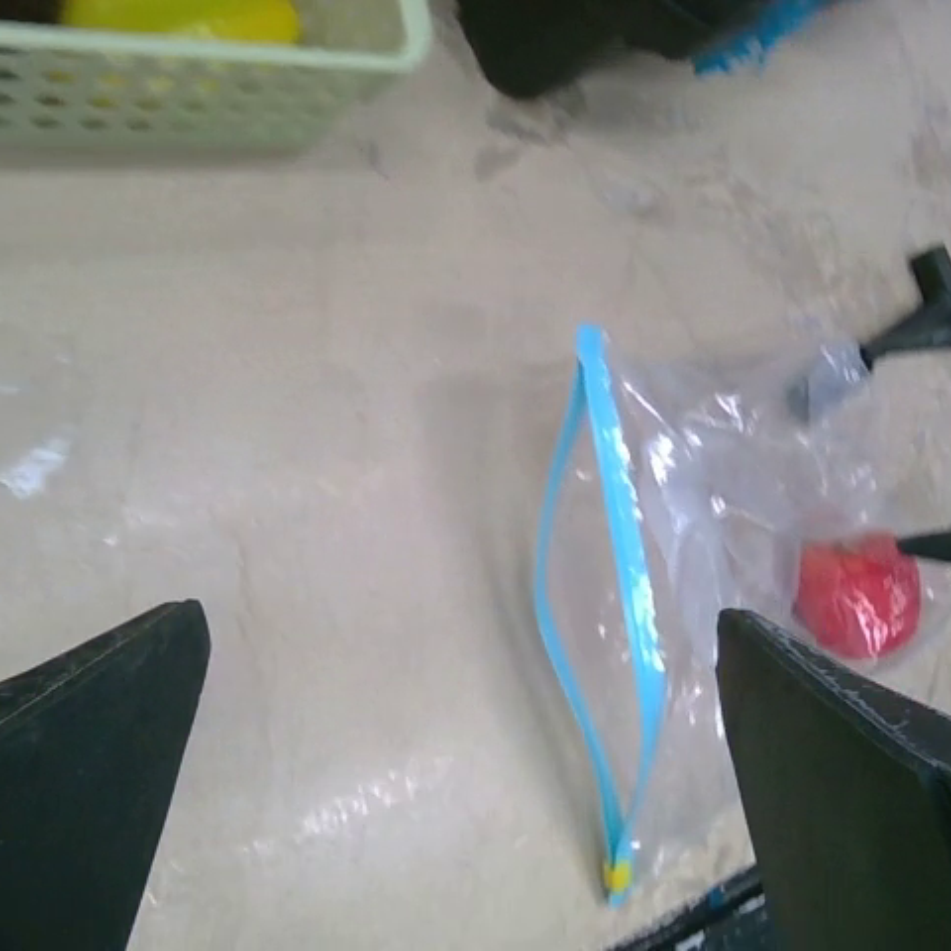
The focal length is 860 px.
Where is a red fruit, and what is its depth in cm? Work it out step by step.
Position in the image: (858, 575)
Edge pixels: (797, 596), (920, 596)
Span in the image = 920 − 797 = 123 px
Physical span ≈ 6.3 cm
Distance from the camera = focal length × physical span ÷ span in the image = 860 × 6.3 ÷ 123 = 44.0 cm
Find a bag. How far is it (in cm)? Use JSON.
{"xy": [714, 500], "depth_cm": 46.0}
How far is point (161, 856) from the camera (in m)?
0.293
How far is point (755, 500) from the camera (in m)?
0.479
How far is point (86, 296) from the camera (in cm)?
30.2
